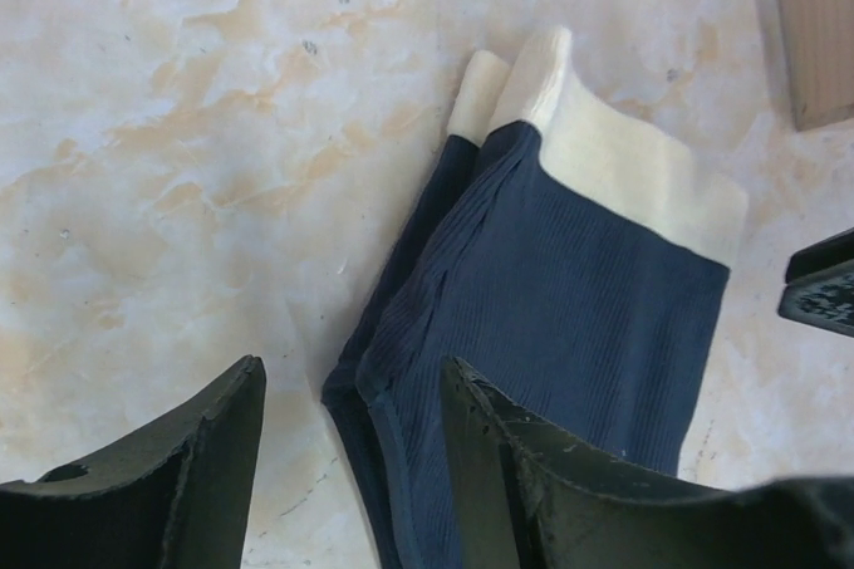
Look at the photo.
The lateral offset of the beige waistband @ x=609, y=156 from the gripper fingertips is 104 mm right.
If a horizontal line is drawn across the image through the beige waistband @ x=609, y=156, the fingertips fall below it.
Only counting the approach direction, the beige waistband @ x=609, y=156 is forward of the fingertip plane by 103 mm.
